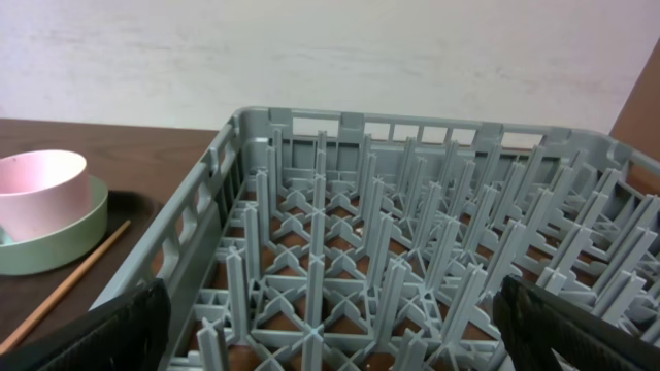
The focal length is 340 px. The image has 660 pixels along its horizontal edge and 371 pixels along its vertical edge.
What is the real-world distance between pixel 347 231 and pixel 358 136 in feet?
0.458

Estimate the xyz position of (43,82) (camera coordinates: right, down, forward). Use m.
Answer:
(-0.492, -0.176, 0.575)

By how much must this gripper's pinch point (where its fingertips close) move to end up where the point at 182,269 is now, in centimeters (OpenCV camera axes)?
(-10.6, 2.8, 15.0)

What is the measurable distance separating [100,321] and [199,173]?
223 mm

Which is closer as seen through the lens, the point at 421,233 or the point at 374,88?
the point at 421,233

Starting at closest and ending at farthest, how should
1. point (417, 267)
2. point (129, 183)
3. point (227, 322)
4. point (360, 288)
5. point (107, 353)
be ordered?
1. point (107, 353)
2. point (227, 322)
3. point (360, 288)
4. point (417, 267)
5. point (129, 183)

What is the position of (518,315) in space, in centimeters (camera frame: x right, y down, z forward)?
(4.6, 3.2, 8.0)

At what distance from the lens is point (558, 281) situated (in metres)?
0.253

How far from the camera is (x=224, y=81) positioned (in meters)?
0.576

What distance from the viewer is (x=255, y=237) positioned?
0.280 metres

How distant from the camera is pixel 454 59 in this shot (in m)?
0.552

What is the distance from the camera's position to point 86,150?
51.6 centimetres

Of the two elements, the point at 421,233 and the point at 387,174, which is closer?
the point at 421,233

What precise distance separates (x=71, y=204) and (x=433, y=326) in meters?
0.322

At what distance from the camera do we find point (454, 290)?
301mm

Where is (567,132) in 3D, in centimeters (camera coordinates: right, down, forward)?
(32.3, -6.9, 44.4)

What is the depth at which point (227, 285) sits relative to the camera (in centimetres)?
29.5

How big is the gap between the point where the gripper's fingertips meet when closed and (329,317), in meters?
0.187

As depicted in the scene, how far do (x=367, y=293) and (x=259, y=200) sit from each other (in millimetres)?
130

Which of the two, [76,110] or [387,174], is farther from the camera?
[76,110]

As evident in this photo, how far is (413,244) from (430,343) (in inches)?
4.41

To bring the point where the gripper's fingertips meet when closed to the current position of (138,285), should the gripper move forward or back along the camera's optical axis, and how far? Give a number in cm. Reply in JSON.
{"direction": "forward", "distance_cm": 9.4}

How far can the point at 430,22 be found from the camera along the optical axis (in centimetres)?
52.6

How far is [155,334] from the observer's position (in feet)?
0.293

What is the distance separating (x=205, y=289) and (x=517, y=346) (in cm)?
25.0

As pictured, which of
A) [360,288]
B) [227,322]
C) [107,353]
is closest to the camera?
[107,353]

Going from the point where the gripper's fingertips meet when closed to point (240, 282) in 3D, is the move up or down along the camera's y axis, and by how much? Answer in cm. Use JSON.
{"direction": "down", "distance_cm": 3.2}
